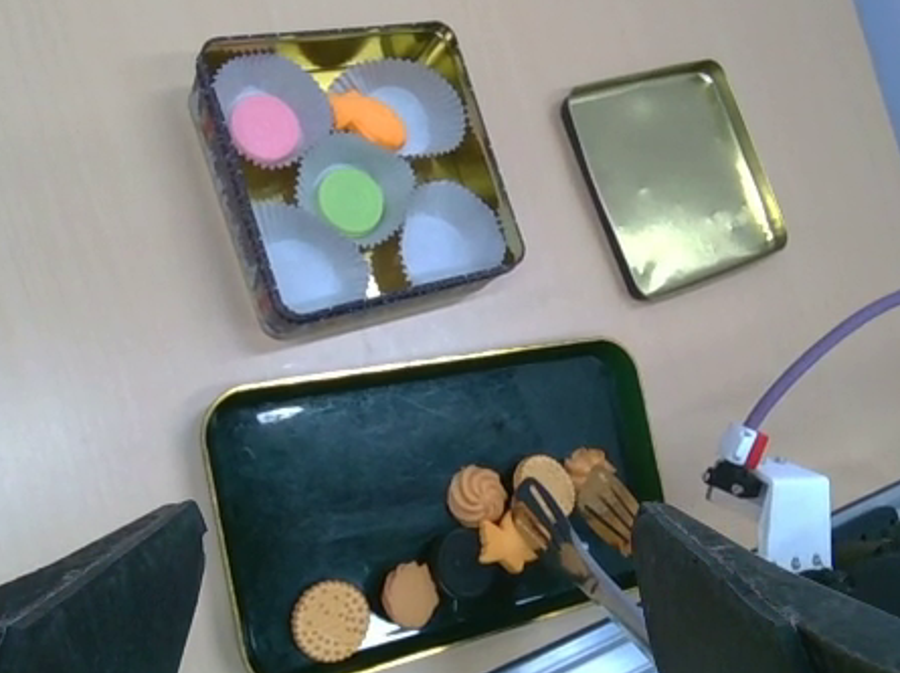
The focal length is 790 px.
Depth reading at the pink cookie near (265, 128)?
Roughly 19.4 inches from the viewpoint.
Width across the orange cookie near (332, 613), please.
Maybe 1.8 inches.
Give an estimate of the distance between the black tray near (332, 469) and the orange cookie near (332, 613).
Approximately 3.5 inches.
